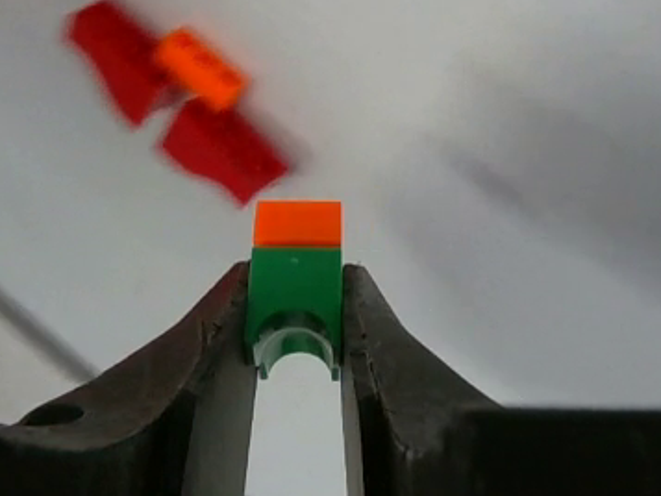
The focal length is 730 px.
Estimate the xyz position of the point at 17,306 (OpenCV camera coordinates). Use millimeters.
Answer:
(-141, 26, 329)

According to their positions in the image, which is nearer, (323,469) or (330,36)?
(330,36)

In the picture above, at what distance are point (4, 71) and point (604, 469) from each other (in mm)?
250

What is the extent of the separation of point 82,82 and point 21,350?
16.6 cm

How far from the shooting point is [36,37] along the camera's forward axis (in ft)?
0.731

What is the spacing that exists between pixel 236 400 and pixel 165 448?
37 millimetres

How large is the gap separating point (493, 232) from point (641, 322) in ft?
0.142

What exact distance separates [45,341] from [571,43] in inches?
10.71

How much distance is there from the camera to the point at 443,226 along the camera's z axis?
19.6 centimetres

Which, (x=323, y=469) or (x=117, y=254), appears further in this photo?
(x=323, y=469)

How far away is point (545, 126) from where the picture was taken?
166 millimetres

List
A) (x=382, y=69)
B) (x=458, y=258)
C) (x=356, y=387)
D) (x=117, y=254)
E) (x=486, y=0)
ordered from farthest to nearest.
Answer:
(x=117, y=254)
(x=458, y=258)
(x=382, y=69)
(x=486, y=0)
(x=356, y=387)

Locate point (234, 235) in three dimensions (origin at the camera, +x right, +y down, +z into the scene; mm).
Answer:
(-31, -4, 235)

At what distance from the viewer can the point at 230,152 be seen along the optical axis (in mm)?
193

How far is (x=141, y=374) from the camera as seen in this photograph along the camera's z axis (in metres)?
0.090

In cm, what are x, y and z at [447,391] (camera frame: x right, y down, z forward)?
(1.3, 1.6, 8.5)

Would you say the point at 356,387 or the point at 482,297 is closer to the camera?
the point at 356,387

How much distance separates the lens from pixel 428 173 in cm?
18.7

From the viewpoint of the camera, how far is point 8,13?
22.2cm

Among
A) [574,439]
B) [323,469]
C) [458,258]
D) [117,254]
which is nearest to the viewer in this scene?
[574,439]

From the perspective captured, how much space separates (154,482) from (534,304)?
0.507 ft

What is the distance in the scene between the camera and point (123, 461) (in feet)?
0.167

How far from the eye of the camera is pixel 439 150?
0.597 feet
